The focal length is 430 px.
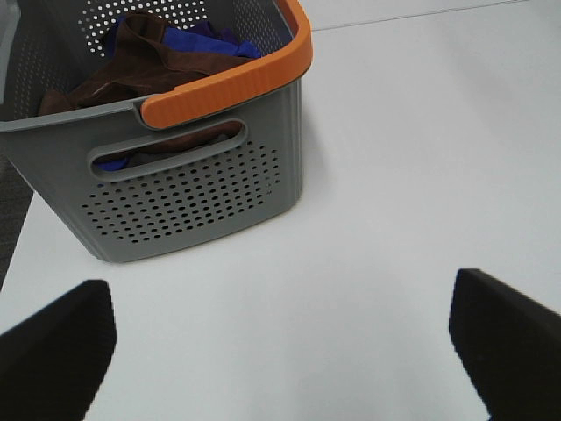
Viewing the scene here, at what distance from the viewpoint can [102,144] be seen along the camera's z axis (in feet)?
1.017

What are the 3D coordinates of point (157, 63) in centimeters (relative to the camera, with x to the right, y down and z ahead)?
(-15.6, -16.4, 55.8)

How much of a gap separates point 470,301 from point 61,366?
0.097 m

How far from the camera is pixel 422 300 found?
0.384 meters

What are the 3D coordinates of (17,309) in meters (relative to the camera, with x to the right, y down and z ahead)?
(-0.249, 0.112, 0.415)

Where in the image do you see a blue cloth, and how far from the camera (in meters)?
(215, 39), 0.591 meters

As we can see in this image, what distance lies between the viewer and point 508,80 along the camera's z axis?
0.574m

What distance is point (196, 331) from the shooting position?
0.384m

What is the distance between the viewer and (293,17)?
13.71 inches

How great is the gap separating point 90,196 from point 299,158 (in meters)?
0.187

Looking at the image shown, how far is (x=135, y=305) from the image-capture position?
0.406 meters

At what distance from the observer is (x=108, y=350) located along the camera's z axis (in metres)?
0.116

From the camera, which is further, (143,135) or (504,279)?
(504,279)

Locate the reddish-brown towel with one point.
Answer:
[153, 61]

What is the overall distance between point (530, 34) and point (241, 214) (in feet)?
1.715

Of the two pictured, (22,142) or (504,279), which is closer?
(22,142)

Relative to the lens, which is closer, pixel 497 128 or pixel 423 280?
pixel 423 280

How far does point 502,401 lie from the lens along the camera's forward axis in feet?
0.325

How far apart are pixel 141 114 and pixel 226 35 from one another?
1.184 feet
